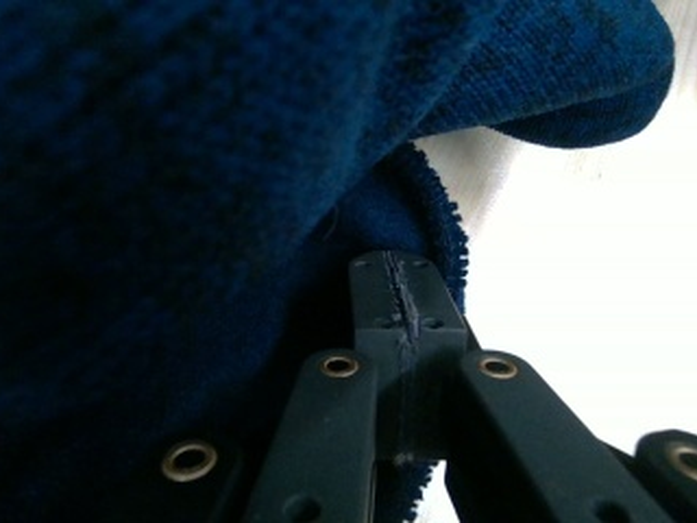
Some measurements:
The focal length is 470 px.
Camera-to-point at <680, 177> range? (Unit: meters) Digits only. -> 0.154
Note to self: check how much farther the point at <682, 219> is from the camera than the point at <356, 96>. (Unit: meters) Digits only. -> 0.085
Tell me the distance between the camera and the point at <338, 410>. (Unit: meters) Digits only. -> 0.063
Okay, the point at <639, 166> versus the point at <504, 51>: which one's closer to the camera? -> point at <504, 51>
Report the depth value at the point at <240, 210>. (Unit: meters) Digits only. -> 0.062
